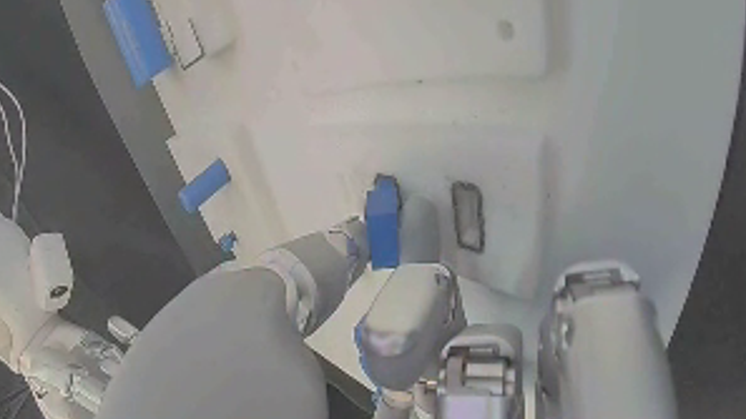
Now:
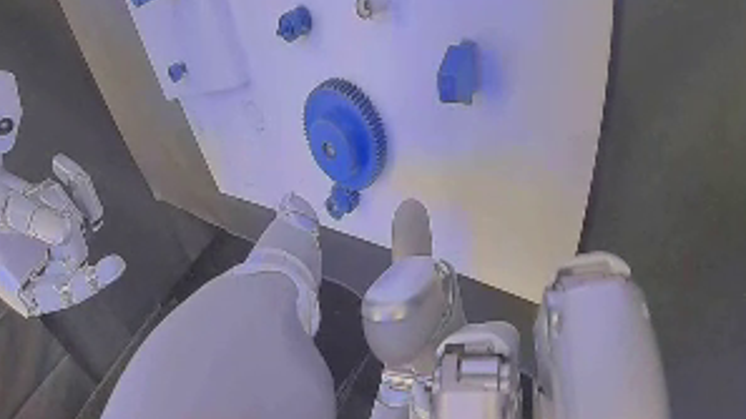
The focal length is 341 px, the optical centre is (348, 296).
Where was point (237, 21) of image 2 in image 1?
[288, 227]
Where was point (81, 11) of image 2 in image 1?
[122, 112]
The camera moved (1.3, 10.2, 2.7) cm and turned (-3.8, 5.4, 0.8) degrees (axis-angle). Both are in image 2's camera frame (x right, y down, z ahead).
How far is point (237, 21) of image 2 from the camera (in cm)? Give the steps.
In image 1: (288, 227)
Lens distortion: too large to triangulate
Depth ≈ 20.6 cm
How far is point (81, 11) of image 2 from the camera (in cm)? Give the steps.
In image 1: (122, 112)
Lens distortion: too large to triangulate
Depth ≈ 37.1 cm
